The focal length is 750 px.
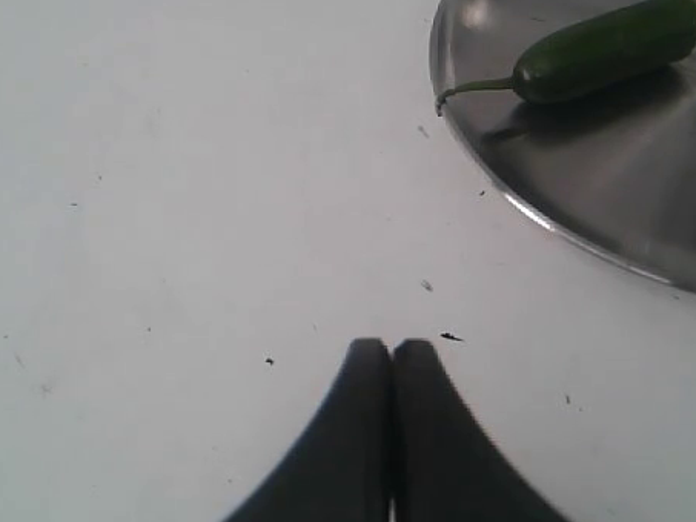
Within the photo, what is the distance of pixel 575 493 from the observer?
0.679 ft

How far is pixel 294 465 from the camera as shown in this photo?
84 millimetres

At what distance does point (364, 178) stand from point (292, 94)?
0.063 metres

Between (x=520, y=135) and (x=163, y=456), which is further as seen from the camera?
(x=520, y=135)

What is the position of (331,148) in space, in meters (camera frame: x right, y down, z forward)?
(-0.007, -0.045, 0.302)

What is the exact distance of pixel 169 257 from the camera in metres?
0.278

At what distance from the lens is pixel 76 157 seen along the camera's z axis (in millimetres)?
319

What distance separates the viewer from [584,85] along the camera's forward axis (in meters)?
0.287

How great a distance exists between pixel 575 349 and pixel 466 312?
0.036 meters

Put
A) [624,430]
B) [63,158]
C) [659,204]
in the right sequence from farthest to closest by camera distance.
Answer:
[63,158] > [659,204] > [624,430]

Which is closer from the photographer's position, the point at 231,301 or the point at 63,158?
the point at 231,301

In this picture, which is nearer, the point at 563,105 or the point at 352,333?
the point at 352,333

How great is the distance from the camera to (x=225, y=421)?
9.24 inches

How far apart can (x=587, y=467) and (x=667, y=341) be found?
0.049m

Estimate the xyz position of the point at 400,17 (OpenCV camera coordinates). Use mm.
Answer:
(25, -115, 350)

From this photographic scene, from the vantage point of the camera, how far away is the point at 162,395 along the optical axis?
24.4 centimetres

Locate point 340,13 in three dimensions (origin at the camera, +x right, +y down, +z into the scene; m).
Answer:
(-0.004, -0.121, 0.359)

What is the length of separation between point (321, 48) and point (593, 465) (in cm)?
21.9

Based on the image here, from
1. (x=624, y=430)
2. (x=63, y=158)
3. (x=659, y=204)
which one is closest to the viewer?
(x=624, y=430)

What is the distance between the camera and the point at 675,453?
21.0cm

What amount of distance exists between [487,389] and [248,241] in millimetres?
103

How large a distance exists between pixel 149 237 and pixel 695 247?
0.192m

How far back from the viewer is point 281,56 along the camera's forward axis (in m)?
0.345
